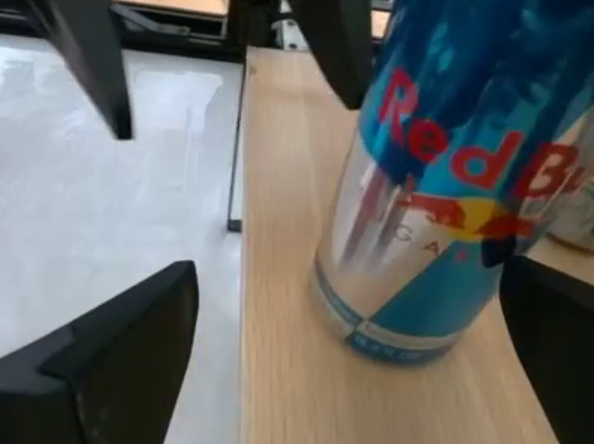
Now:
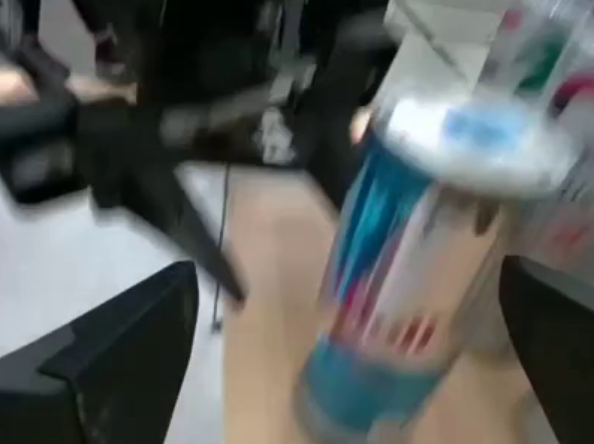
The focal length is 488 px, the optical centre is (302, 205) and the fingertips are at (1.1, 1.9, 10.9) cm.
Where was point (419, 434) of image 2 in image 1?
[465, 342]
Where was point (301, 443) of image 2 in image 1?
[319, 339]
